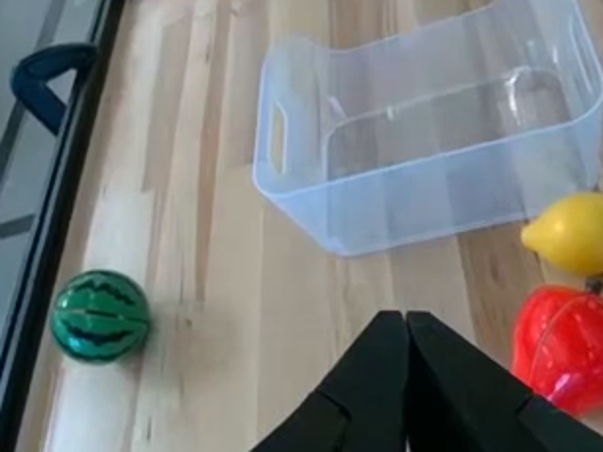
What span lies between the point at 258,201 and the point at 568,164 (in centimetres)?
22.4

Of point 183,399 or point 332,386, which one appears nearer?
point 332,386

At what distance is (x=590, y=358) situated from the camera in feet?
0.91

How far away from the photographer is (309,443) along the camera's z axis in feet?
0.20

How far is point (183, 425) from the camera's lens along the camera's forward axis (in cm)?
39.7

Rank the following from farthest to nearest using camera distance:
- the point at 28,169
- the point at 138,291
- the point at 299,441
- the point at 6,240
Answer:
the point at 28,169, the point at 6,240, the point at 138,291, the point at 299,441

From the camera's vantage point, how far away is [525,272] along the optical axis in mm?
353

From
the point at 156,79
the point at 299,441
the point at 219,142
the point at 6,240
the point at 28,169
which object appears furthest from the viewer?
the point at 28,169

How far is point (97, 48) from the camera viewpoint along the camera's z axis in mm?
665

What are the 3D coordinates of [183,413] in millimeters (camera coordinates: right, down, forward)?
(-72, 117, 401)

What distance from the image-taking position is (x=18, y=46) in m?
2.98

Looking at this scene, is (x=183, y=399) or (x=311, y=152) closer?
(x=183, y=399)

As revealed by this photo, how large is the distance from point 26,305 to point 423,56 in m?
0.36

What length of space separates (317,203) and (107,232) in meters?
0.23

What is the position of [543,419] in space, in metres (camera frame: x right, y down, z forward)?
(0.026, 0.021, 0.066)

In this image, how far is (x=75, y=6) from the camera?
2.96m

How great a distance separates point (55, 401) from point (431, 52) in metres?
0.37

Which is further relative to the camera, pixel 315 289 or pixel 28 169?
pixel 28 169

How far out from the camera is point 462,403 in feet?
0.23

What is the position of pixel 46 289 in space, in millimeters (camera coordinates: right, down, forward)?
(-198, 50, 514)

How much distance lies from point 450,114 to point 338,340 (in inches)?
7.04

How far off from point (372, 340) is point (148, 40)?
636 mm

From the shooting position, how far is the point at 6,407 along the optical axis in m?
0.45
